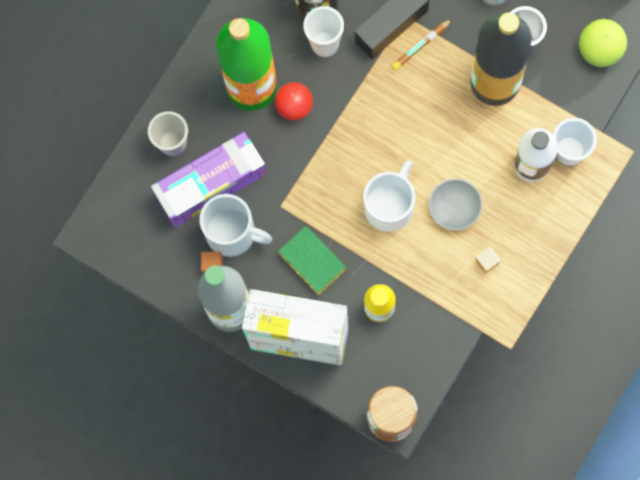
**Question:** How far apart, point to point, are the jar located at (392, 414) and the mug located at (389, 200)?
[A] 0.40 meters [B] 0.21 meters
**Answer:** [A] 0.40 meters

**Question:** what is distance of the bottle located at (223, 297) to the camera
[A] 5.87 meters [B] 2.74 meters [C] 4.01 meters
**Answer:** [B] 2.74 meters

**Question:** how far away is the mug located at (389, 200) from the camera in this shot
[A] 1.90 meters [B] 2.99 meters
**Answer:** [B] 2.99 meters

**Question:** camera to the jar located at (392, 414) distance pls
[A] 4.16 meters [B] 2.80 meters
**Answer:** [B] 2.80 meters

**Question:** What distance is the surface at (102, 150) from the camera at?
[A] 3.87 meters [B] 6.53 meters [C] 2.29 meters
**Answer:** [A] 3.87 meters

